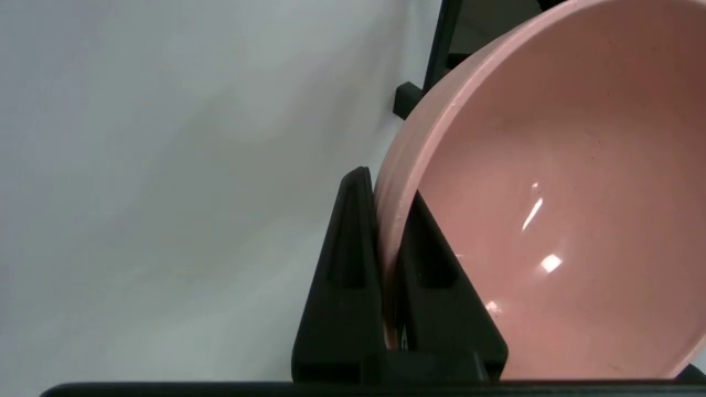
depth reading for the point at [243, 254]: 18.9 centimeters.
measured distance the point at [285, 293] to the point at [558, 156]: 18.6 centimeters.
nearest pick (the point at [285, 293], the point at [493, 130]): The point at [493, 130].
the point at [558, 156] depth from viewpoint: 15.9 centimeters.
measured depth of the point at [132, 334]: 16.7 centimeters.
